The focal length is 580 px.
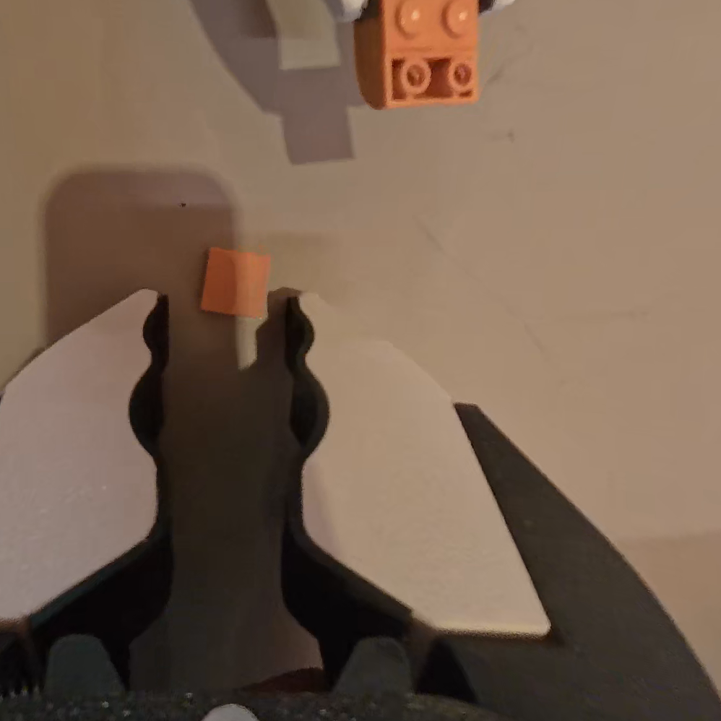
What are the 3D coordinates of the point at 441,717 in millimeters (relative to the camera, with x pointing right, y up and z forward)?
(6, -31, 56)

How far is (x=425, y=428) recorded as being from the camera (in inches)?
3.69

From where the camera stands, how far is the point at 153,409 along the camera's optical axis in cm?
10.0

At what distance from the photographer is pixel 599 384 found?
0.545 ft

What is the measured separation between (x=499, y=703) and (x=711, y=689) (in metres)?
0.022

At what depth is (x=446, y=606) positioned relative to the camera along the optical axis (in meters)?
0.070

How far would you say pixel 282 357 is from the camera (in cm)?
14.6

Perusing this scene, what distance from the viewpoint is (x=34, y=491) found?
7.0cm

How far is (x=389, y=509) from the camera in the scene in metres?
0.079

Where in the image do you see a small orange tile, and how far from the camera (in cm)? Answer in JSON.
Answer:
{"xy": [235, 282], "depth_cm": 14.2}

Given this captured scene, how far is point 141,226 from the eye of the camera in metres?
0.138

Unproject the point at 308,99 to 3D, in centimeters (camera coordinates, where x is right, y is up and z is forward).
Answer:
(-1.5, 6.8, 14.9)
